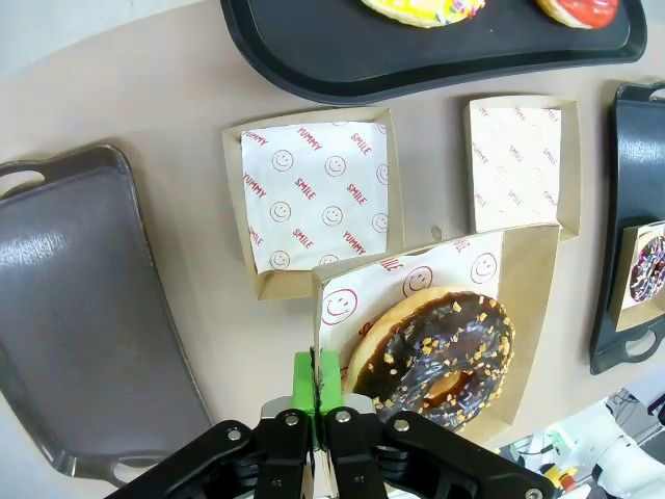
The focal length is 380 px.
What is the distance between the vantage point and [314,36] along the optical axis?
0.914ft

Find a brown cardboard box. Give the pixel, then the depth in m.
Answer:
[530,301], 0.189 m

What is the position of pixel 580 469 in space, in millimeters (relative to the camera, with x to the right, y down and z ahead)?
(671, 559, 716)

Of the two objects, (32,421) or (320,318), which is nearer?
(320,318)

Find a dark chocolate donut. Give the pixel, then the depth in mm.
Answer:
[436, 355], 150 mm

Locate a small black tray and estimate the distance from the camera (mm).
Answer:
(416, 57), 293 mm

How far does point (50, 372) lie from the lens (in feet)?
1.112

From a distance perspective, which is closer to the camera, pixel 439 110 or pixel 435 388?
pixel 435 388

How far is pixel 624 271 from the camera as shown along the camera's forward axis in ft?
1.199

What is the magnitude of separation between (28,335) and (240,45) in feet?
1.219

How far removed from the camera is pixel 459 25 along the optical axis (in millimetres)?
288

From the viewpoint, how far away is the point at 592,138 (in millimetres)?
343

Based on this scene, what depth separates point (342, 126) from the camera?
11.82 inches

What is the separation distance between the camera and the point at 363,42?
28.5cm

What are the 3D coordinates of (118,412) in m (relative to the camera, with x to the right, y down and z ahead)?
(-0.240, 0.180, 0.366)

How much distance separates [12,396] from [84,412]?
11.1 centimetres

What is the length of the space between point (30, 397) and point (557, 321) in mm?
676

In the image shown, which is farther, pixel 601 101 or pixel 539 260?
pixel 601 101

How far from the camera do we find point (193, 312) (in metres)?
0.343

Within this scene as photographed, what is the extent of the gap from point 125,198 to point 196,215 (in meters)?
0.068
